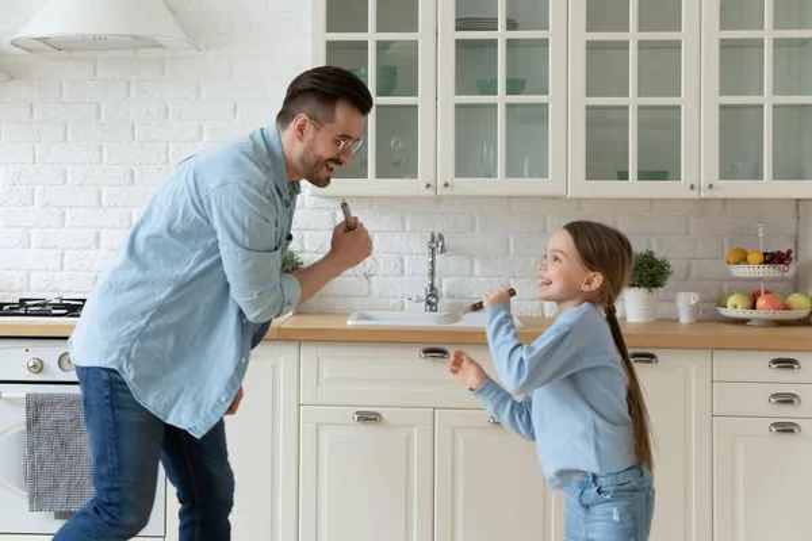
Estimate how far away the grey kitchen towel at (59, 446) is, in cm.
302.1
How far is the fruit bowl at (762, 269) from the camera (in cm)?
332.2
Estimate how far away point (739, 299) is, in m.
3.30
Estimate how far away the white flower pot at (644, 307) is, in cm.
335.9
